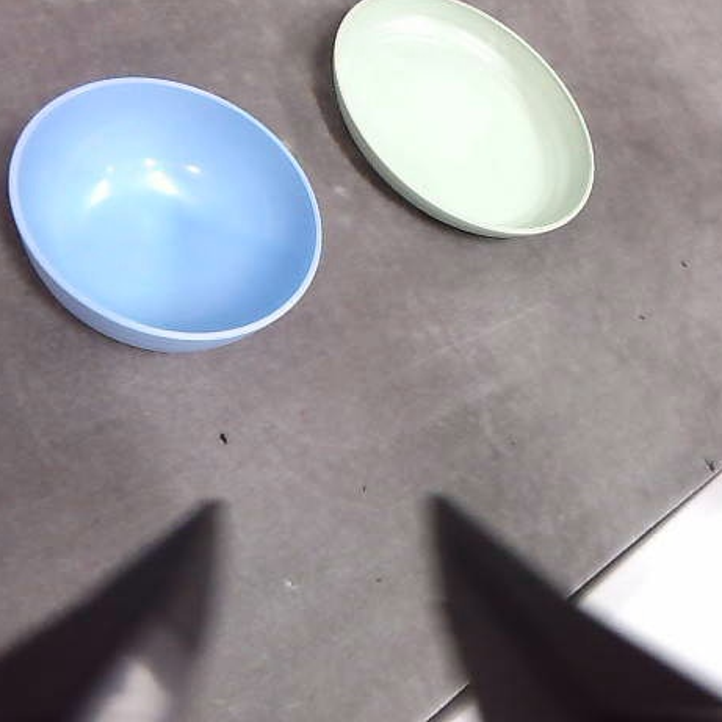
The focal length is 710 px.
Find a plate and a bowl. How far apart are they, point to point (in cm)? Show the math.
Plate: pixel (462, 108), depth: about 50.5 cm
Bowl: pixel (166, 210), depth: about 36.1 cm
Difference across the image: about 20.3 cm
Depth difference = 50.5 - 36.1 = 14.4 cm
Distance = sqrt(difference across the image^2 + depth difference^2) = sqrt(20.3^2 + 14.4^2) = 24.9 cm
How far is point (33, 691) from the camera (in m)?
0.070
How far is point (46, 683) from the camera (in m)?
0.072
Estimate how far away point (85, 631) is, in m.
0.081
